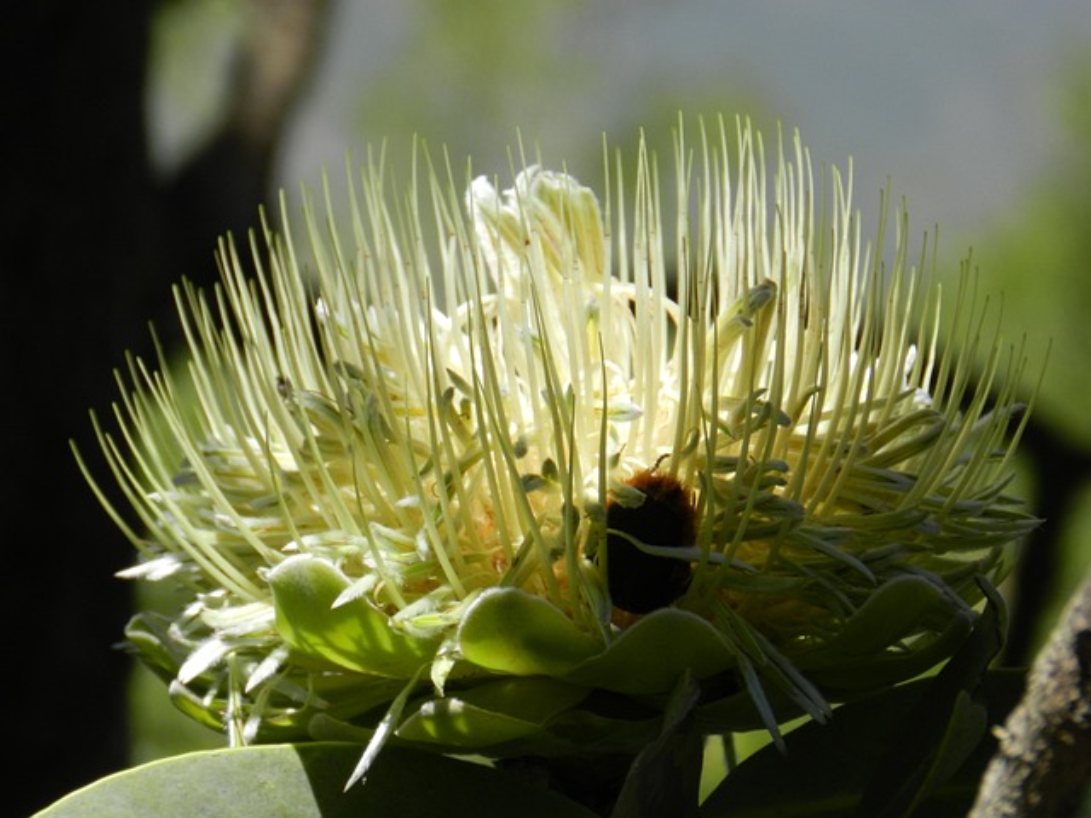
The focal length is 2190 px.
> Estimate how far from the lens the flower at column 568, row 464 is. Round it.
0.28 meters
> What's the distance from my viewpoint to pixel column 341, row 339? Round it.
0.31 meters
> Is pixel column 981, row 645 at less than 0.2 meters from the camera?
nope
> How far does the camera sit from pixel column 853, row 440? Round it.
0.29 meters
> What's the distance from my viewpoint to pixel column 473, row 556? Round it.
0.28 meters
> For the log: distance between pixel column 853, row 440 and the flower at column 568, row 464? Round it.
0.04 meters
